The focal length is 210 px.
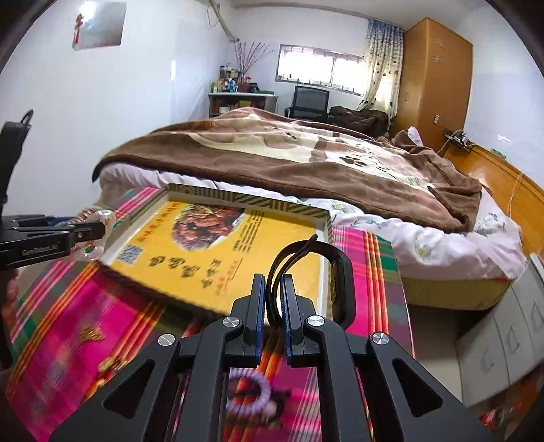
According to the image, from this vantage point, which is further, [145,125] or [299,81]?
[299,81]

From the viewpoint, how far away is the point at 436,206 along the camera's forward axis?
65.3cm

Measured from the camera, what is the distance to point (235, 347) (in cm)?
6.8

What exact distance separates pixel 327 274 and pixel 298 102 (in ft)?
8.245

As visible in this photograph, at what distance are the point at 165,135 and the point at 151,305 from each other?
0.744 meters

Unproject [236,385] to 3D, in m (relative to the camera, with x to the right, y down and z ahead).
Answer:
(-0.032, 0.151, 0.158)

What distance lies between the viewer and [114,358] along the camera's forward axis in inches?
5.79

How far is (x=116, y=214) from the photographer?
13.68 inches

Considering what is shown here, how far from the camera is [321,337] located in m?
0.068

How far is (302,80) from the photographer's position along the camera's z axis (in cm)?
215.6

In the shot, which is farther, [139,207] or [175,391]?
[139,207]

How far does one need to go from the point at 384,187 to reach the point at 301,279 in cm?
64.5

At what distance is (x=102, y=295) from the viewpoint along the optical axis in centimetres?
20.5

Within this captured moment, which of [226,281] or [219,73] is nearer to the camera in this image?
[226,281]

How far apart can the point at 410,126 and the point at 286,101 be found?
60.05 inches

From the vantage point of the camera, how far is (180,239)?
0.307 metres

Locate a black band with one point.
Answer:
[343, 282]

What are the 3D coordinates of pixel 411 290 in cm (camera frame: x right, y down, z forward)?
(43.3, 19.2, 51.7)
